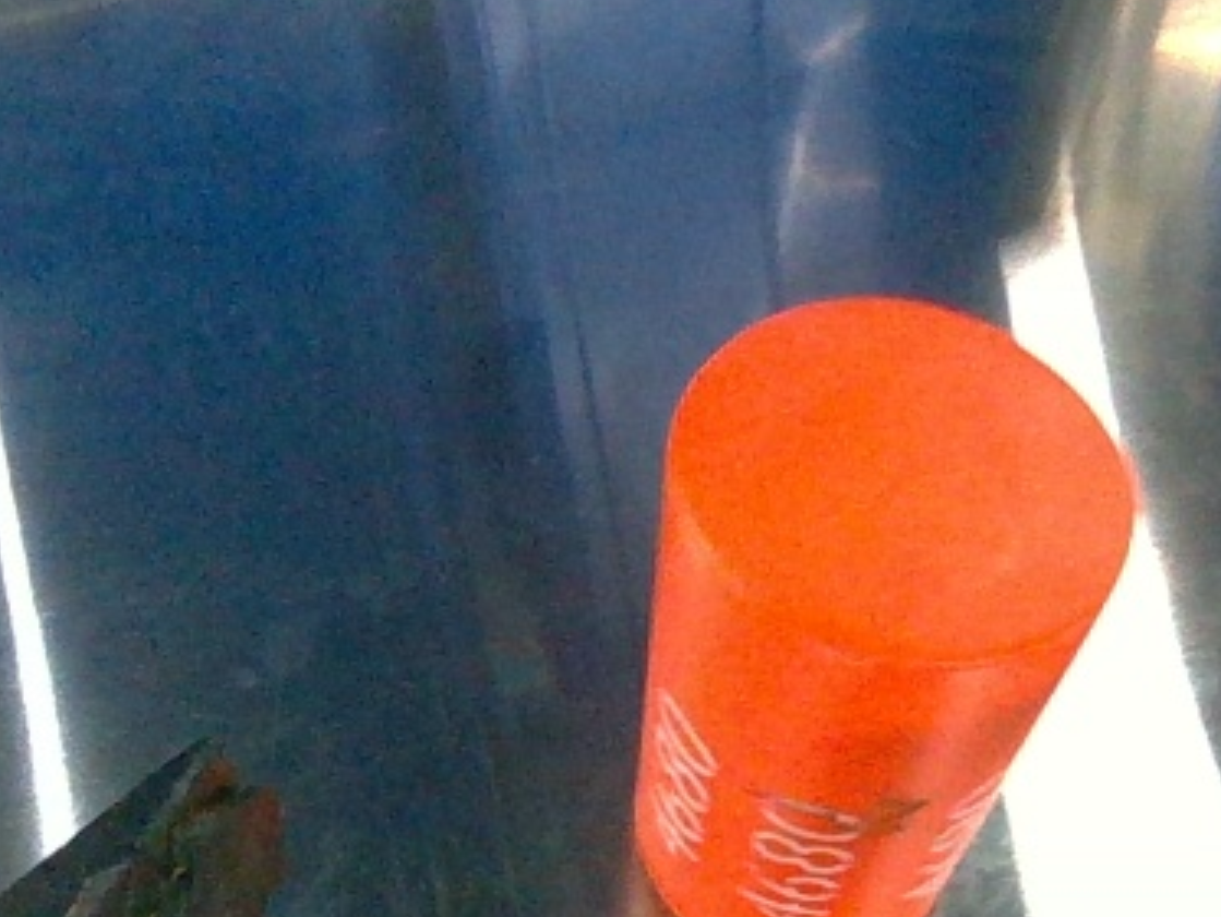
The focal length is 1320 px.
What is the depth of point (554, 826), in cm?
19.5
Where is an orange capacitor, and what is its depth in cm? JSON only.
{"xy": [875, 630], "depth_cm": 12.1}
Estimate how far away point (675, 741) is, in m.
0.149
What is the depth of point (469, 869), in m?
0.189
